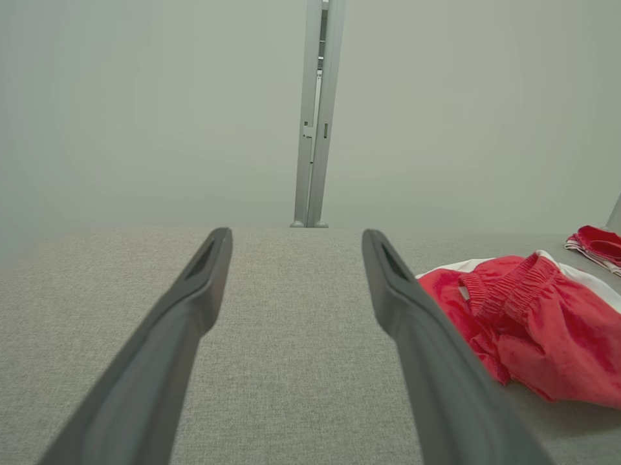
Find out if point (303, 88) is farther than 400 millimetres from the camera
yep
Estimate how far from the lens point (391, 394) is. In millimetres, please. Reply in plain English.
Close to 258 millimetres.
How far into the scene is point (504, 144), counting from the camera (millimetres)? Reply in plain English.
I'd estimate 857 millimetres.
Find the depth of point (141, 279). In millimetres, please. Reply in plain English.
I'd say 356 millimetres.
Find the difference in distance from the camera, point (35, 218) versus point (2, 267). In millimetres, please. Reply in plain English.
Roughly 363 millimetres.
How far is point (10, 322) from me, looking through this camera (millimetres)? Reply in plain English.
Around 283 millimetres.
